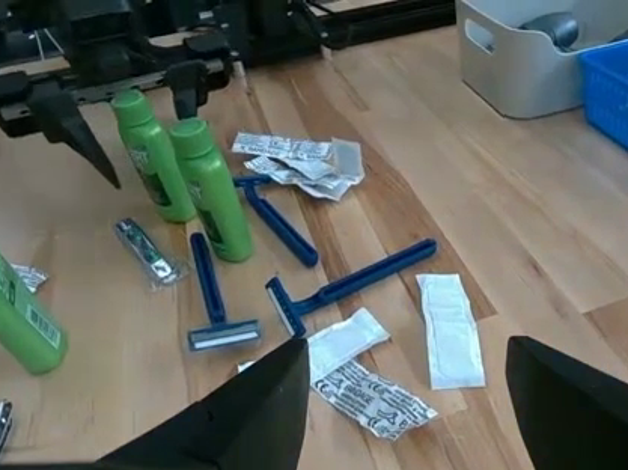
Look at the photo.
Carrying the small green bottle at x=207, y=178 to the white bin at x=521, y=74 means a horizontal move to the right in the frame.
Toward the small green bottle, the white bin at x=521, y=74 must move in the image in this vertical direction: down.
